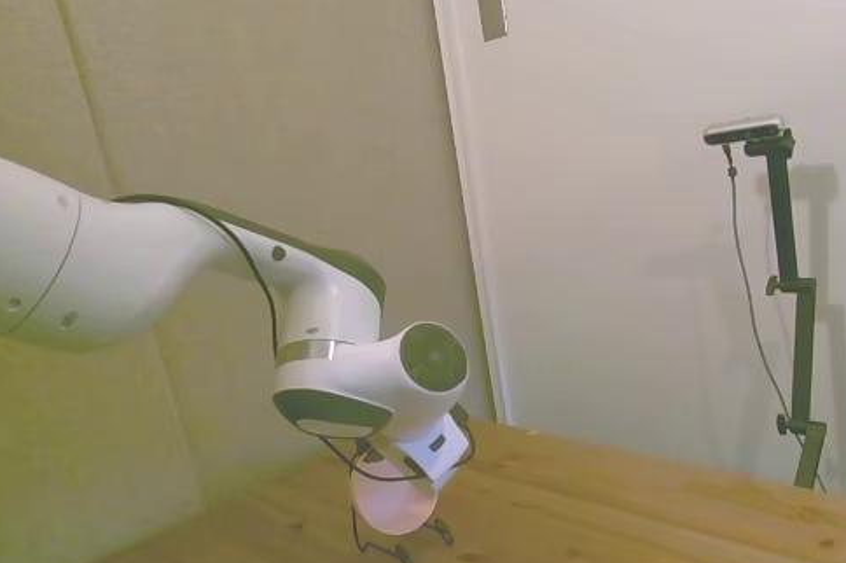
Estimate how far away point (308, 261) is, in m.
0.642
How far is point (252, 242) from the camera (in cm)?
59.2
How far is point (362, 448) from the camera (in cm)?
88.0
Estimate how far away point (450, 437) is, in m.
0.762
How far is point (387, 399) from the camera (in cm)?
63.1
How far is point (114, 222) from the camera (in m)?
0.470
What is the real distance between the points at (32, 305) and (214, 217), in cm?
16.3
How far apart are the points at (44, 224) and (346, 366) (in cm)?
25.6
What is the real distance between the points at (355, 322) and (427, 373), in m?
0.092
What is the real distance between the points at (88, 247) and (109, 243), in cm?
1.5
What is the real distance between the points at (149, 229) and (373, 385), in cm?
22.0
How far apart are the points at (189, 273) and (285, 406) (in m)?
0.152
